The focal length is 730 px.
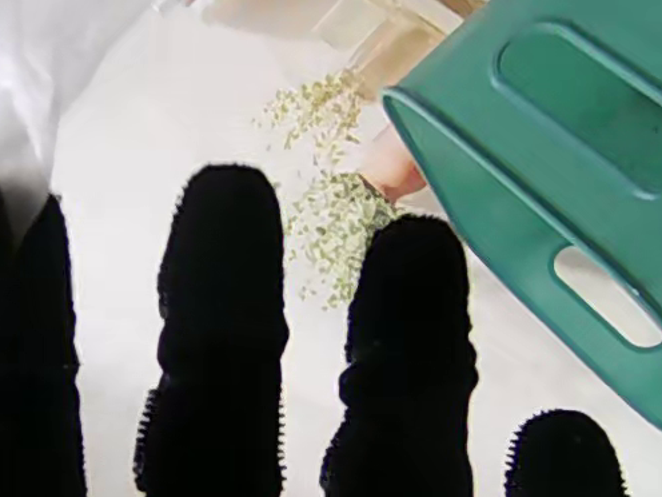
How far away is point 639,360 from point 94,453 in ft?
1.879

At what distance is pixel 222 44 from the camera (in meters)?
0.968

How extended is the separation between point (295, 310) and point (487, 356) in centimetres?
19.4

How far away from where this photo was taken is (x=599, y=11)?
28.4 cm

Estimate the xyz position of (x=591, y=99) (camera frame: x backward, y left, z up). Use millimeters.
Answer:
(-272, -81, 47)

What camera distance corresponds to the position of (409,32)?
0.826 meters

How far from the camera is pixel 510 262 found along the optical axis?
50.8 centimetres

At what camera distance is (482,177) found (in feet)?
1.399

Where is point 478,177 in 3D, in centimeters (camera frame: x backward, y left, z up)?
(-42.5, -7.4, 3.6)

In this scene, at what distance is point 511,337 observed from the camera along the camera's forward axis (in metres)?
0.662

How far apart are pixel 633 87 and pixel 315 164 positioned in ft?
1.805

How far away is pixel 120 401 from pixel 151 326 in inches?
3.73

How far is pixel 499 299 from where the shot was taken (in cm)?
67.5

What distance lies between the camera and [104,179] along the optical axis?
960mm

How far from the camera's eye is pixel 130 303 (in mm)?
852

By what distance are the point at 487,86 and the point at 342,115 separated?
1.772ft

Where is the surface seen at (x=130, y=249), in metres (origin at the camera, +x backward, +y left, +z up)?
(-0.886, 0.248, 0.001)
